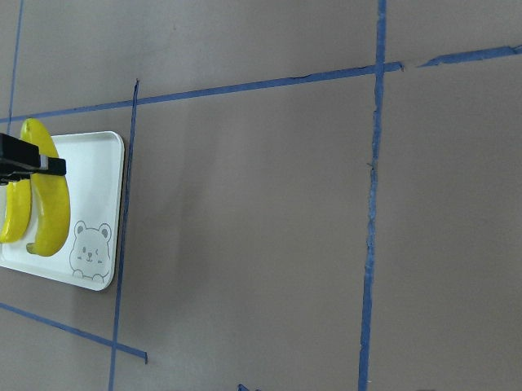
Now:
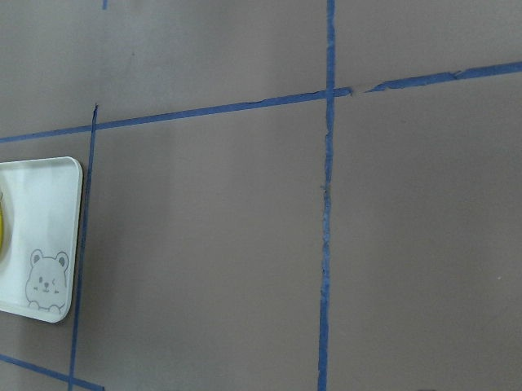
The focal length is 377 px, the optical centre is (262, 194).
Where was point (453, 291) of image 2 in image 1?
[504, 271]
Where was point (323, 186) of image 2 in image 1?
[370, 163]
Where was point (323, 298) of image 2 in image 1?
[367, 274]
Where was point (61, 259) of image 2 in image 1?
[104, 230]
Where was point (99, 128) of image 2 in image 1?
[141, 103]
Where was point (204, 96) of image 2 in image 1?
[247, 71]
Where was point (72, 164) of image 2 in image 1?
[115, 139]
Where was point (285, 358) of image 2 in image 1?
[326, 331]
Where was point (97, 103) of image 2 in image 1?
[138, 79]
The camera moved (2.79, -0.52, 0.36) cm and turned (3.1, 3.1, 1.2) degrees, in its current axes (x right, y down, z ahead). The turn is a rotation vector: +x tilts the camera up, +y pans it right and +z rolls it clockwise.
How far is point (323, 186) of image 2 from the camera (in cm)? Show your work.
Same point in image 1: (370, 163)
Lens distortion: small
With the camera's turn undone = (370, 163) rotated by (-3.1, -3.1, -1.2) degrees = (347, 182)
Disparity in x = 347 - 323 = 24 px
Pixels from centre = 347 - 262 = 85 px
Depth = (focal length * move right - pixels from centre * move ahead) / disparity = (377 * 2.79 - 85 * 0.36) / 24 = (1051.83 - 30.6) / 24 = 1021.23 / 24 = 42.6 cm
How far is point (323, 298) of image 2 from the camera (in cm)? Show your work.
Same point in image 1: (367, 274)
Lens distortion: small
With the camera's turn undone = (367, 274) rotated by (-3.1, -3.1, -1.2) degrees = (348, 292)
Disparity in x = 348 - 323 = 25 px
Pixels from centre = 348 - 262 = 86 px
Depth = (focal length * move right - pixels from centre * move ahead) / disparity = (377 * 2.79 - 86 * 0.36) / 25 = (1051.83 - 30.96) / 25 = 1020.87 / 25 = 40.8 cm
